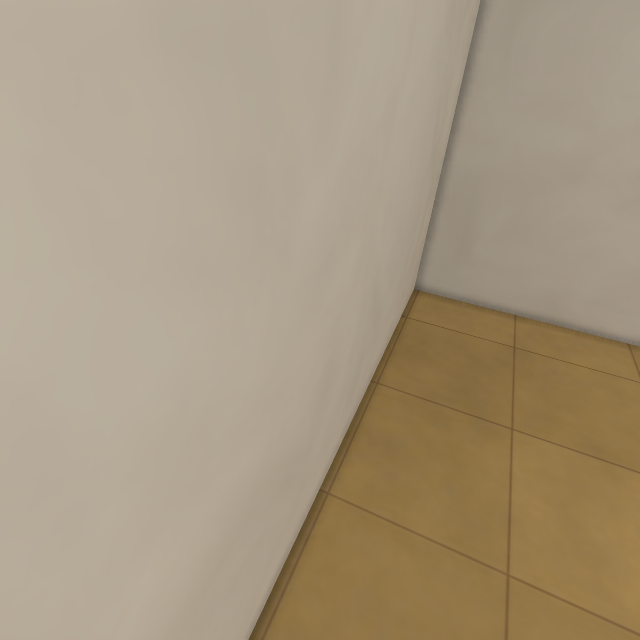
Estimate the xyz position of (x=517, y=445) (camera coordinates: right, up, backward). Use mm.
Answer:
(512, -325, -963)

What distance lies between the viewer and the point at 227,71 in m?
0.21

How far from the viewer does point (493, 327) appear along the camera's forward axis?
4.524ft

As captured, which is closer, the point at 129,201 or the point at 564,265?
the point at 129,201

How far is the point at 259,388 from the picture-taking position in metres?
0.38

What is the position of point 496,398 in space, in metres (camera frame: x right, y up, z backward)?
(0.519, -0.231, -1.093)

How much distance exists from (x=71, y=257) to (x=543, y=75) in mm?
1338

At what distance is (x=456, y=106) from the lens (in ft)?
3.85

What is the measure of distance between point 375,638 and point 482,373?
781mm

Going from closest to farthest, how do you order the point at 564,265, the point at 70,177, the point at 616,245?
the point at 70,177 < the point at 616,245 < the point at 564,265

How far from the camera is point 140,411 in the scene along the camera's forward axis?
0.731 ft

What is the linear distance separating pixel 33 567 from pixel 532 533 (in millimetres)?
906

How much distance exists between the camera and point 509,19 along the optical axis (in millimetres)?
1020

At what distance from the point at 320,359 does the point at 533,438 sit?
755 mm

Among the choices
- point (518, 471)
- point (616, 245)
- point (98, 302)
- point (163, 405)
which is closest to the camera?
point (98, 302)

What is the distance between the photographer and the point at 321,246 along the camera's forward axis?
0.42 meters

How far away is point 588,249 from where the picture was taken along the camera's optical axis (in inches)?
48.56

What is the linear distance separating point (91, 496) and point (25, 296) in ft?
0.41

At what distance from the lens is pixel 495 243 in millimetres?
1344

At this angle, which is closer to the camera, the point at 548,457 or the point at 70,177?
the point at 70,177

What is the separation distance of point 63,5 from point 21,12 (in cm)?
1.6

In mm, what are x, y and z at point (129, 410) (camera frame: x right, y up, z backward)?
(-110, -52, -214)

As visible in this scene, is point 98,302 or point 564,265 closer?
point 98,302
